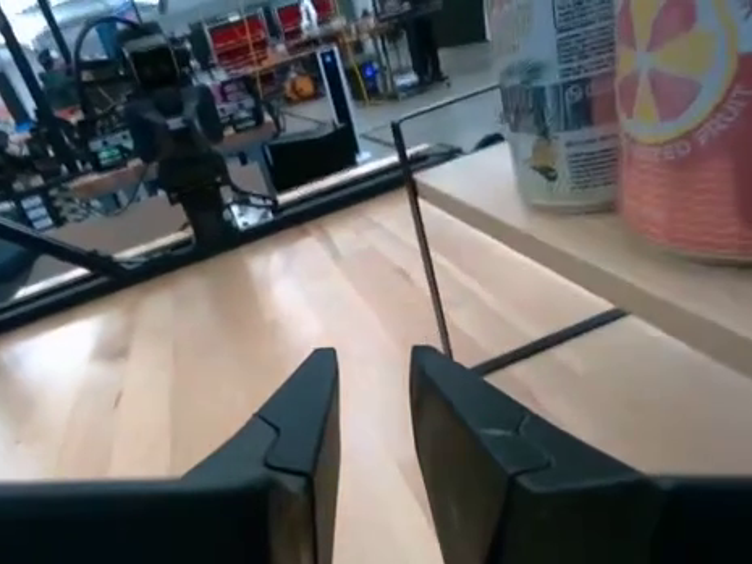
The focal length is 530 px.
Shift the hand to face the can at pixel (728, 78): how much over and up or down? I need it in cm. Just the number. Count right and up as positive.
[7.4, 5.9]

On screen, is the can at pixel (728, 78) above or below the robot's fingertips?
above

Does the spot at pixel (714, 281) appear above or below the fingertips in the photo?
above

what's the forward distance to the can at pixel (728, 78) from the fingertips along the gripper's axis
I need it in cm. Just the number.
2.2

